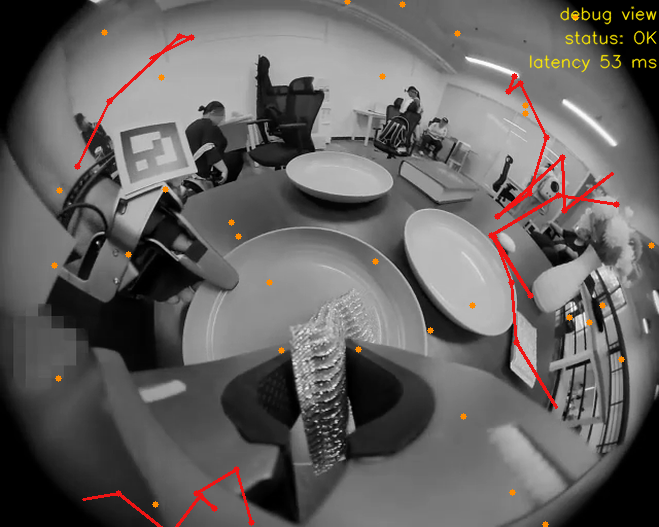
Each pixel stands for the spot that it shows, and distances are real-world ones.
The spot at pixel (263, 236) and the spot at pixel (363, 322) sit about 15.5 centimetres from each other.
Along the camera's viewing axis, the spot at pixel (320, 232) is 20.9 centimetres out.
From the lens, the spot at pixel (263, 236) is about 18.7 centimetres away.
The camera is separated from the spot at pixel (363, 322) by 11.3 centimetres.
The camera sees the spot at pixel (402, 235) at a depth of 26.5 centimetres.
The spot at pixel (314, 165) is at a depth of 36.8 centimetres.
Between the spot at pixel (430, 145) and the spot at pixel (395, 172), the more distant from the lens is the spot at pixel (430, 145).
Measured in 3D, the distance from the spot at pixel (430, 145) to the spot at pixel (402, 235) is 495.7 centimetres.
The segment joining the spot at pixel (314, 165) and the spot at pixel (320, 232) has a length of 27.3 centimetres.
